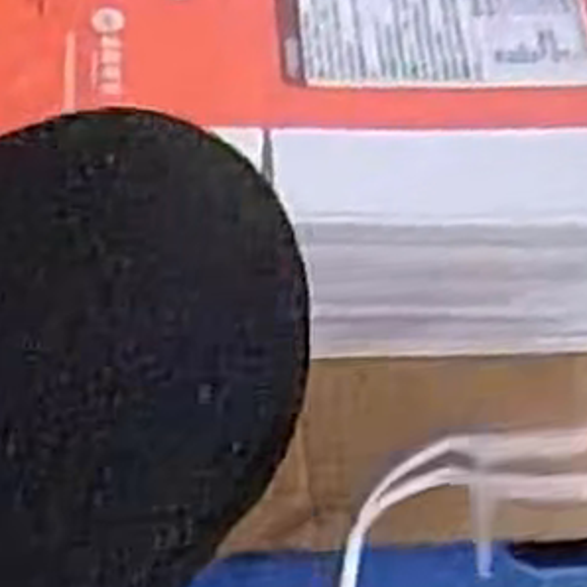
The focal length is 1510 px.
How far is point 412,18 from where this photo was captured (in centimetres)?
68.9

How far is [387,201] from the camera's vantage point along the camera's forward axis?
0.645 meters

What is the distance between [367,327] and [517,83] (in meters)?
0.130

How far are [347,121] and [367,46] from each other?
0.038m

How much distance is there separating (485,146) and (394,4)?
8.4 cm

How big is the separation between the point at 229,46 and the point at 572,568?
27.8cm

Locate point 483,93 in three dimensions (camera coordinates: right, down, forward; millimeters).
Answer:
(85, -89, 673)

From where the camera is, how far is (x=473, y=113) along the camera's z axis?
673 mm

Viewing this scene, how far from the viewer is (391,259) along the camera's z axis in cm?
65.6

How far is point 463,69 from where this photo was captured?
2.229ft

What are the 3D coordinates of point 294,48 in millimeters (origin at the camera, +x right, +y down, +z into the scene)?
(1, -110, 675)

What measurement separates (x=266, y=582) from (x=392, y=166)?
0.190m

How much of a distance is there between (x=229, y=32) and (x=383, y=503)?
0.717ft

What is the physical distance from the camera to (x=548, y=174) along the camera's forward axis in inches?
25.61

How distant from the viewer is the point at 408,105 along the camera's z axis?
66.9 centimetres

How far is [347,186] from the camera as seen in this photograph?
64.9cm

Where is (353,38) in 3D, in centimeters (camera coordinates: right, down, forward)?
(2.7, -11.6, 68.0)

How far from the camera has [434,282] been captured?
2.205ft
